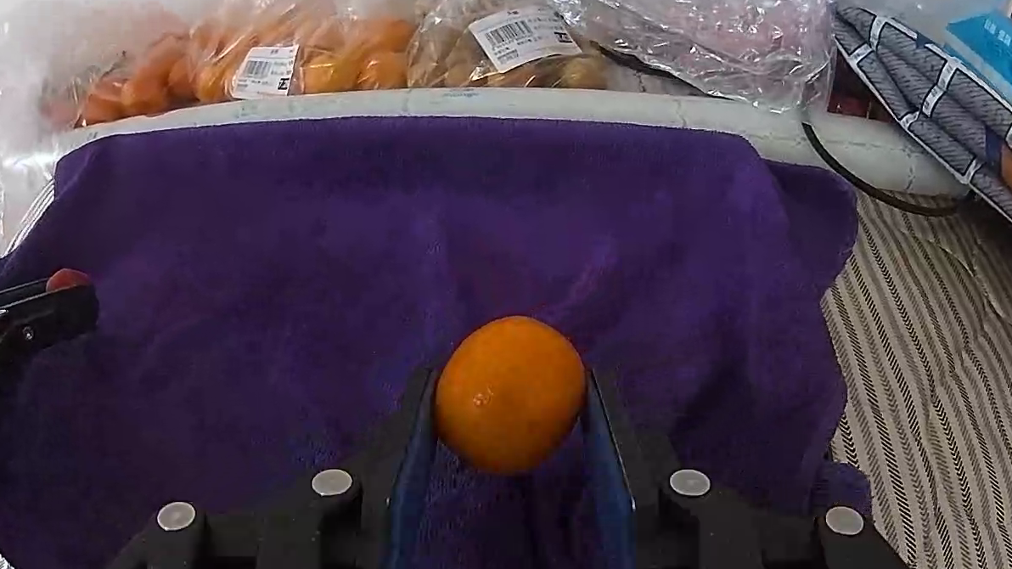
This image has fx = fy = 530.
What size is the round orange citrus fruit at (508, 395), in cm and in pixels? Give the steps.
Real span ≈ 3.4 cm
Endpoints: (464, 460), (555, 329)
Span in the image = √((555 − 464)² + (460 − 329)²) = 160 px
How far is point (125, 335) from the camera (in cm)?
17.4
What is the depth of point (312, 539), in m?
0.061
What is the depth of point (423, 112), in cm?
21.2
